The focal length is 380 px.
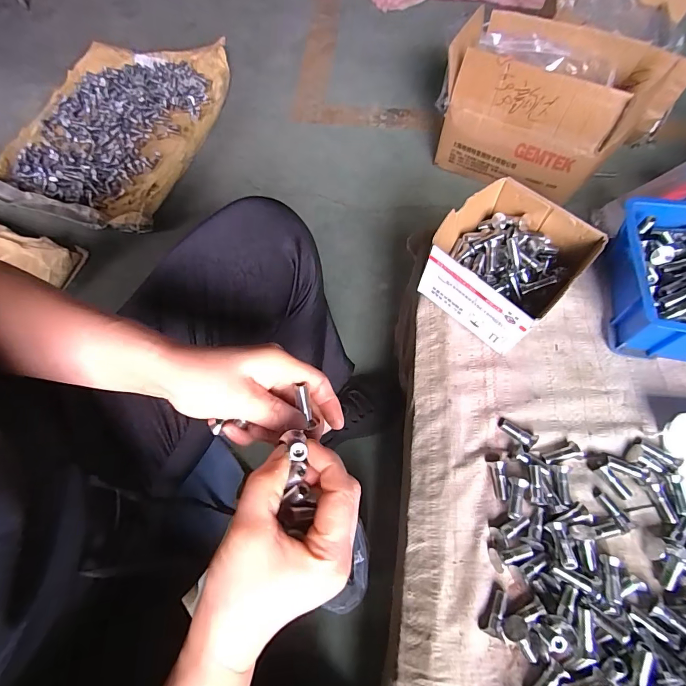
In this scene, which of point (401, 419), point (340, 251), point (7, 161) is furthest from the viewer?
point (7, 161)

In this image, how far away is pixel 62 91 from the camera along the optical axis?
1.175m

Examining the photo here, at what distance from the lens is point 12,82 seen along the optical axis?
1.244 metres

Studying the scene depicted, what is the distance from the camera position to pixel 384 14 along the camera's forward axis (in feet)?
4.780

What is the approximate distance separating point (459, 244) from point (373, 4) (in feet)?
5.133

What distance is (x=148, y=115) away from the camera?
1124 mm

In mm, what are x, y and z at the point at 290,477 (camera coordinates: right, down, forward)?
(-31, 80, 227)

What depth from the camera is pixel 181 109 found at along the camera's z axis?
45.03 inches

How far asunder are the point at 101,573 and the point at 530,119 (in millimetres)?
1055

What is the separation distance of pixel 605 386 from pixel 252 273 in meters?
0.397

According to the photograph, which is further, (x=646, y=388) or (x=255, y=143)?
(x=255, y=143)

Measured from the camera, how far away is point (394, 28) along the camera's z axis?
140.0 centimetres

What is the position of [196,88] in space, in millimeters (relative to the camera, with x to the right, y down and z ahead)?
(-457, -796, 1187)

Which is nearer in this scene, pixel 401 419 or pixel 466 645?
pixel 466 645

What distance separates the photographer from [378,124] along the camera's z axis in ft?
3.777

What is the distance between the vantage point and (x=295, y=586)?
0.648 ft

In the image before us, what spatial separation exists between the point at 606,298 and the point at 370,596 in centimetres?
53.7

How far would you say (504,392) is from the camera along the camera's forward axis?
413mm

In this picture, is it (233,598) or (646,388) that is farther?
(646,388)

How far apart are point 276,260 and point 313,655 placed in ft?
1.775

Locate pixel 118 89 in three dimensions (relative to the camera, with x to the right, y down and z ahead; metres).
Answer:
(-0.695, -0.786, 1.177)

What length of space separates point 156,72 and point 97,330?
1.360 metres

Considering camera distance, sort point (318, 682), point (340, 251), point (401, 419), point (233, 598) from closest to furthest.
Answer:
1. point (233, 598)
2. point (318, 682)
3. point (401, 419)
4. point (340, 251)
